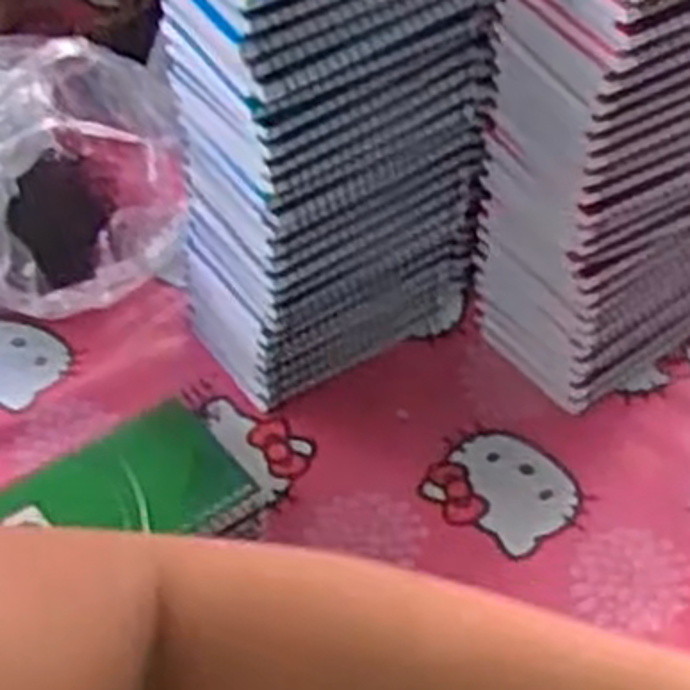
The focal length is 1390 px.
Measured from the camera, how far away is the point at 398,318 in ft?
2.721

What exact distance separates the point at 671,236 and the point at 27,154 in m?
0.373

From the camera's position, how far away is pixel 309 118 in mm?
671

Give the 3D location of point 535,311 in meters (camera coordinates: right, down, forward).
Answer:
(0.107, -0.019, 0.790)

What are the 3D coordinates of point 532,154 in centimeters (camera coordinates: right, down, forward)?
(9.7, -9.8, 73.2)

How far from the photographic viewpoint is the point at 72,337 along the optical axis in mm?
844

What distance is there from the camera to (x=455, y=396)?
814mm

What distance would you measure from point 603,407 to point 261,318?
0.209 m

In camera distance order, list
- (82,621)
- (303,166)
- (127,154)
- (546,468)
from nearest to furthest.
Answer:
(82,621) < (303,166) < (546,468) < (127,154)

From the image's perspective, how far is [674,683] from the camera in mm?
411

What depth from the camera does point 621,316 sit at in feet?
2.545

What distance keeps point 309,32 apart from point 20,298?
8.90 inches

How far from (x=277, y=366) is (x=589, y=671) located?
0.401 m

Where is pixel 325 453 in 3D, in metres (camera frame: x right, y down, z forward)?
(-0.011, 0.062, 0.790)

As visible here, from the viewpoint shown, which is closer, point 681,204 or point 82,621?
point 82,621

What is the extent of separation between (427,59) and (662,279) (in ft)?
0.603

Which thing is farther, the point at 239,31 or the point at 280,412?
the point at 280,412

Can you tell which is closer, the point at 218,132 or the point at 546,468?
the point at 218,132

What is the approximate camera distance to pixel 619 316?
2.542 feet

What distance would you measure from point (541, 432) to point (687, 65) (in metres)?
0.229

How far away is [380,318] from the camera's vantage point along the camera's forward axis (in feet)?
2.681

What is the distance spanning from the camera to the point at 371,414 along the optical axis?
0.808m

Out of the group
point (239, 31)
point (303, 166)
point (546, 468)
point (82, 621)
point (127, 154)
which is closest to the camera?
point (82, 621)
